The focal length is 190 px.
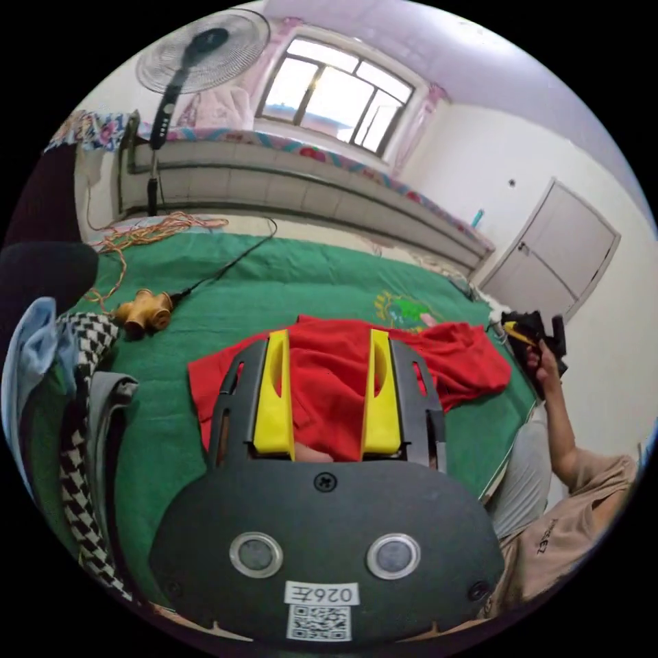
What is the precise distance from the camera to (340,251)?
1.752 ft

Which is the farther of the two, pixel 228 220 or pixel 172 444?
pixel 228 220

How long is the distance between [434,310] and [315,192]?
901 millimetres

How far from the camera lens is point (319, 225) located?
41.72 inches

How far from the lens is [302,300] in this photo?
0.365 metres

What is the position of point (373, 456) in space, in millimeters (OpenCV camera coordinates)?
(15, 45, 63)

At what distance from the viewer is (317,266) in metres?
0.449

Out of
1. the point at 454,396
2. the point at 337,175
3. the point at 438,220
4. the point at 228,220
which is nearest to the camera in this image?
the point at 454,396

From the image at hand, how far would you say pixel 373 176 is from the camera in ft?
2.947

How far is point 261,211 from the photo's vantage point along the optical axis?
87.7cm

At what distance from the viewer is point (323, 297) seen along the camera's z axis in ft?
1.286

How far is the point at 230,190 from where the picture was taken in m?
0.736

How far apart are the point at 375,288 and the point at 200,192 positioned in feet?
3.274

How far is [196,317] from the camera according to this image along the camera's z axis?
0.848 ft

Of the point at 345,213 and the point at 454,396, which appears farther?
the point at 345,213

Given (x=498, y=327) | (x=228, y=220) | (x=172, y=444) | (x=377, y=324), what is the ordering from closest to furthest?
1. (x=172, y=444)
2. (x=377, y=324)
3. (x=228, y=220)
4. (x=498, y=327)

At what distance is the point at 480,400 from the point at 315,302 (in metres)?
0.436

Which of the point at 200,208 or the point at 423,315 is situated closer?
the point at 423,315

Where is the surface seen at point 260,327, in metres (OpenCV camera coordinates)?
(-0.111, -0.012, 0.287)

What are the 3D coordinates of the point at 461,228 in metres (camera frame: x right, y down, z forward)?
(1.237, -1.013, 1.432)

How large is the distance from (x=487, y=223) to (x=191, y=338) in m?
3.021

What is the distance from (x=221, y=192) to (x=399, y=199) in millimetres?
1087

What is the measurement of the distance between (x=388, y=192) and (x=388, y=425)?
1.374m
